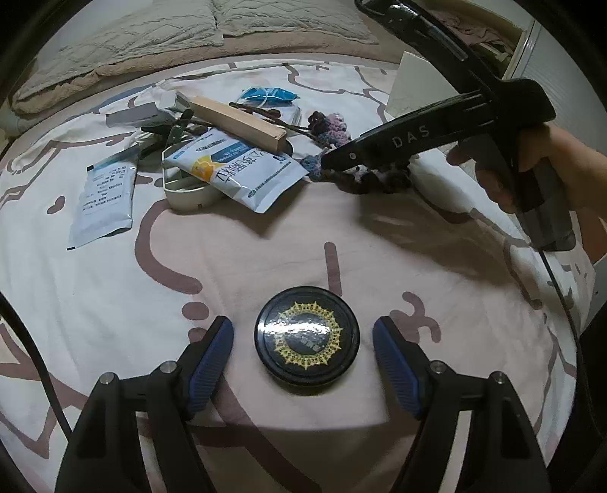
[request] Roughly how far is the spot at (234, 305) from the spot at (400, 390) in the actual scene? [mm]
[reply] Estimated: 89 mm.
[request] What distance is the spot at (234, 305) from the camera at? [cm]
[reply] 11.7 cm or so.
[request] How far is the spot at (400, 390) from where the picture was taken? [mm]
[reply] The camera is 76 mm from the spot at (400, 390).
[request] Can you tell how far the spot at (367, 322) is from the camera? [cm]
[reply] Roughly 12.1 cm.
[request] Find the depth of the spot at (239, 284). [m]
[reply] 0.124 m from the camera.
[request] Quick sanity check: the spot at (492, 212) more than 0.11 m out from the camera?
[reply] Yes
